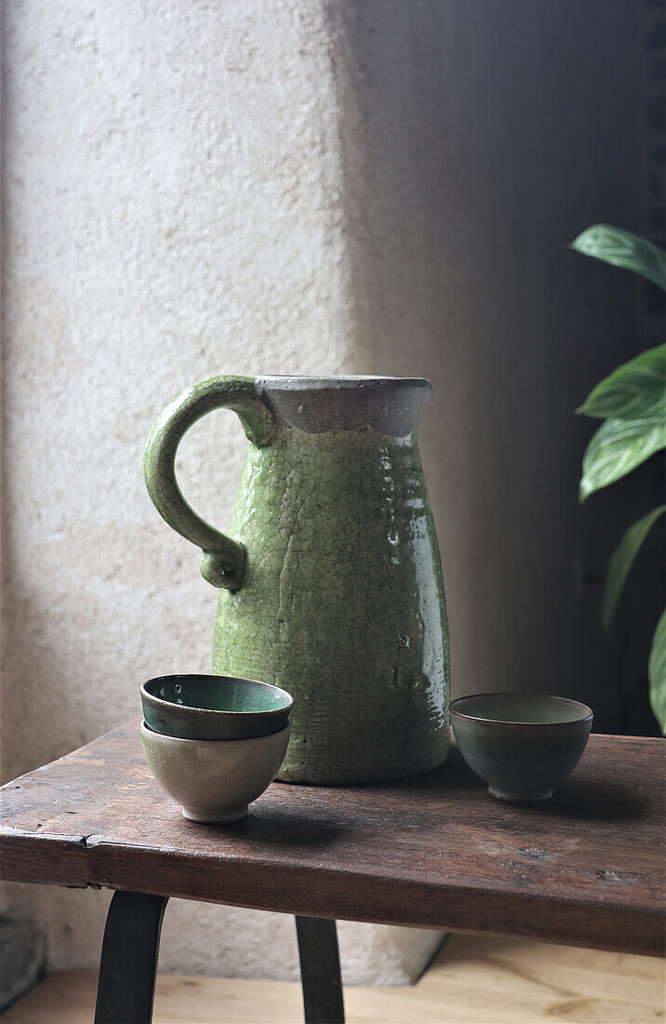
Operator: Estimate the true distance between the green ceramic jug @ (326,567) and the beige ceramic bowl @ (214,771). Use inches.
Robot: Straight line: 6.4 in.
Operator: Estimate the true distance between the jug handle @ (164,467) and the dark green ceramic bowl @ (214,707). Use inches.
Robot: Straight line: 6.3 in.
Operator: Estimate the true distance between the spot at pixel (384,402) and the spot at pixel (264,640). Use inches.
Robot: Straight line: 6.9 in.
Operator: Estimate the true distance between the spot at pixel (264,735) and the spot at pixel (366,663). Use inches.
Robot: Straight line: 4.3 in.
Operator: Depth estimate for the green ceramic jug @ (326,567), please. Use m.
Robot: Roughly 0.919 m from the viewpoint.
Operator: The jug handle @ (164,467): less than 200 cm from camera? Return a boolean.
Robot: true
